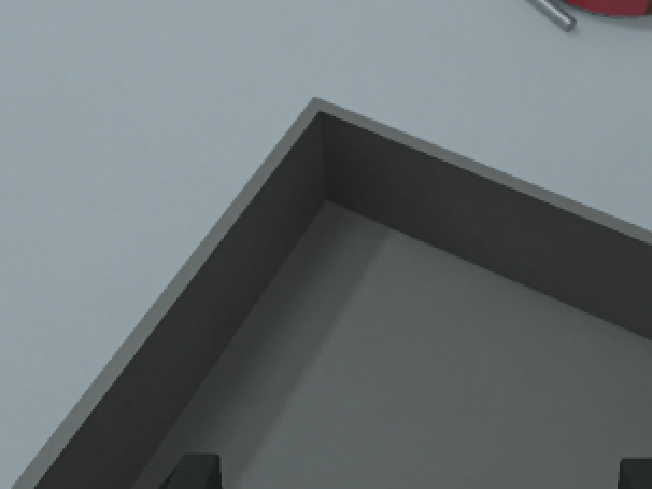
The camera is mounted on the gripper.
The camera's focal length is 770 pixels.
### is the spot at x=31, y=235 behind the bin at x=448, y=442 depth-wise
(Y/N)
Y

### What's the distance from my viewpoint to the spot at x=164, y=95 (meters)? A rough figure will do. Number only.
0.33

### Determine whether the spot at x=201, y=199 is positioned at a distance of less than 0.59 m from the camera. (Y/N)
Y

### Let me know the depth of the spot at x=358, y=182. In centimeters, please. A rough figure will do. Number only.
27

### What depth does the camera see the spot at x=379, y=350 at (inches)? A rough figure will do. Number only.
10

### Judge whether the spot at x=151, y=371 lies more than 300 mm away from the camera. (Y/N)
N

